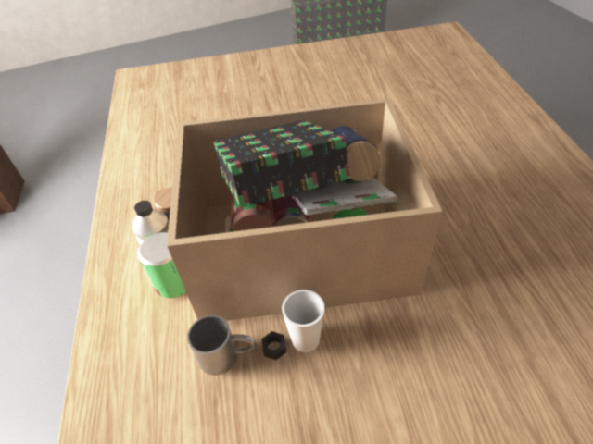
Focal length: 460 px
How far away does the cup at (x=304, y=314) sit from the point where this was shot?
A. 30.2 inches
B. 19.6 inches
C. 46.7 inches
A.
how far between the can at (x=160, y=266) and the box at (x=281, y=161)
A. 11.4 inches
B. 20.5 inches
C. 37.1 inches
A.
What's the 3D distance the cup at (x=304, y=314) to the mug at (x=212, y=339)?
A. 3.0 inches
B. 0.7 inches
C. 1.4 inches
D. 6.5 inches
D.
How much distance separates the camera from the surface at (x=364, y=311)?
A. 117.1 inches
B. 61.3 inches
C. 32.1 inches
C.
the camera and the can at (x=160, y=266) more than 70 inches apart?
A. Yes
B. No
B.
